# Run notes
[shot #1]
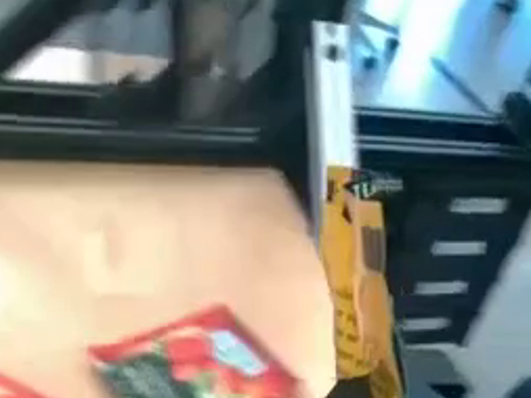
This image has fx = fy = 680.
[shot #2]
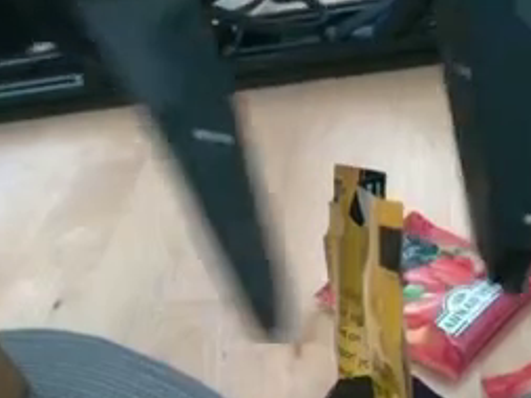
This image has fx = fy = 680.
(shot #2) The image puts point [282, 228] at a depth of 35 cm.
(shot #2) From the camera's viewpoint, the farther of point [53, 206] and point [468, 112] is point [53, 206].
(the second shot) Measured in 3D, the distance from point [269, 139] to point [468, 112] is 31 cm.
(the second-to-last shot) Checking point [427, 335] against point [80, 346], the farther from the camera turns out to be point [427, 335].
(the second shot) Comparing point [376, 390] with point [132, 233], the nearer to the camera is point [376, 390].
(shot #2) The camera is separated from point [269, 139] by 42 cm.
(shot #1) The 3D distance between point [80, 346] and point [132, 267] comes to 6 cm.
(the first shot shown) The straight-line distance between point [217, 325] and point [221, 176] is 15 cm.
